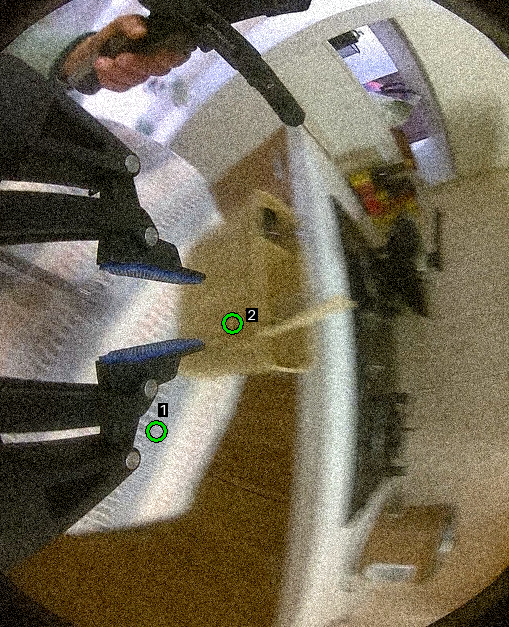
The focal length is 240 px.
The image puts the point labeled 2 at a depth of 217 mm.
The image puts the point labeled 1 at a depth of 232 mm.
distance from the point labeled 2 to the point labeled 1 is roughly 154 mm
